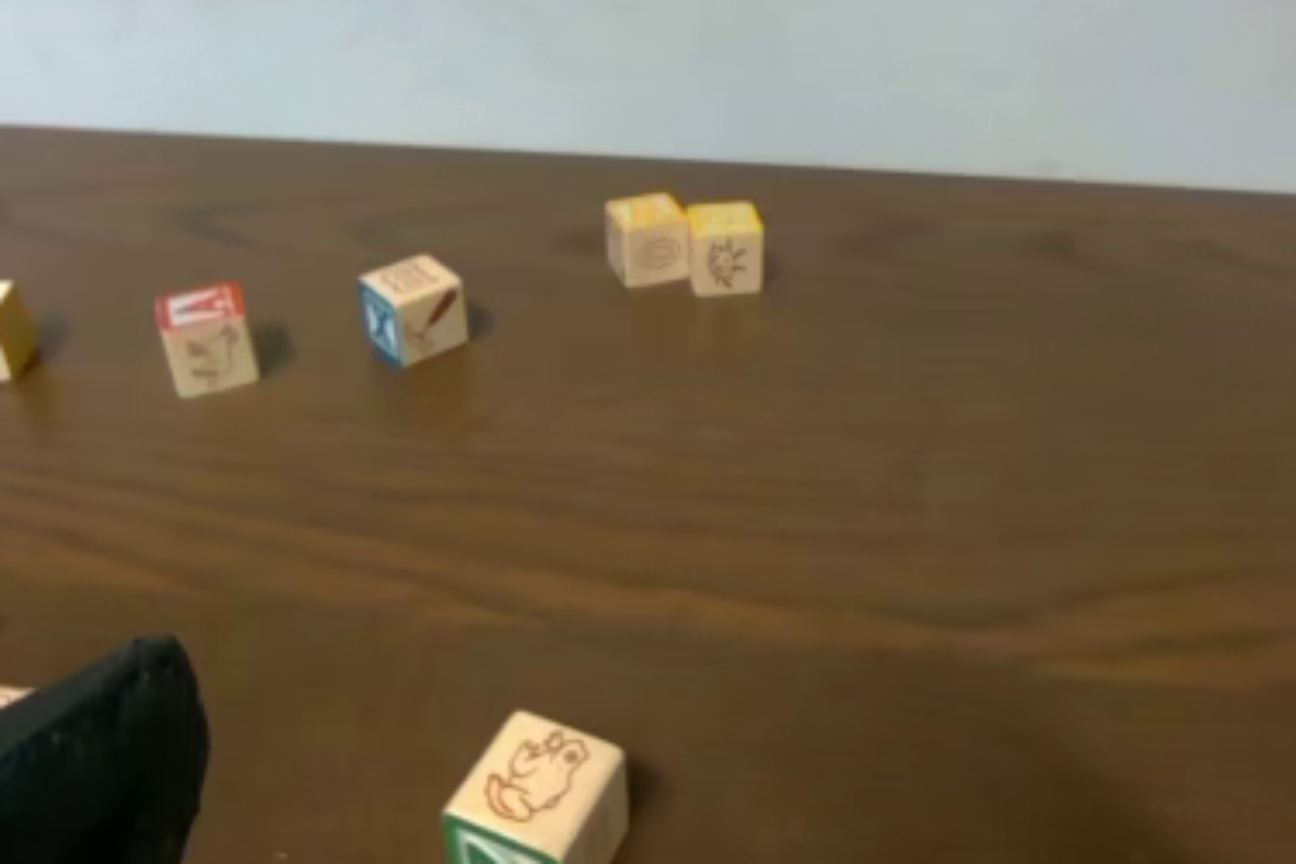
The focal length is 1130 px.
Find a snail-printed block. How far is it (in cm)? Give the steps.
Position in the image: (540, 803)
Edge pixels: (463, 782), (612, 856)
Apparent size = √((612 - 463)² + (856 - 782)²) = 166 px
Actual size ≈ 3.8 cm
Depth = focal length × actual size / apparent size = 1130 × 3.8 / 166 = 25.9 cm
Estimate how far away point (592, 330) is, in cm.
46.3
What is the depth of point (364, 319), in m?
0.47
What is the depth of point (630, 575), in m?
0.34
